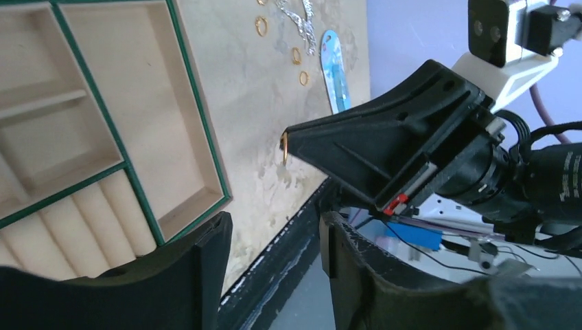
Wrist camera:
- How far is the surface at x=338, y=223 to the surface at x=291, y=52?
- 34.3 centimeters
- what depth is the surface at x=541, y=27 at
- 16.1 centimeters
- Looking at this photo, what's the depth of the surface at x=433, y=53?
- 65.8 centimeters
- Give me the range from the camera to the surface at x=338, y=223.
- 12.2 centimeters
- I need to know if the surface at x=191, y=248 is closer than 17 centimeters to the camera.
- yes
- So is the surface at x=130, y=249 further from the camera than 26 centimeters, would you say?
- no
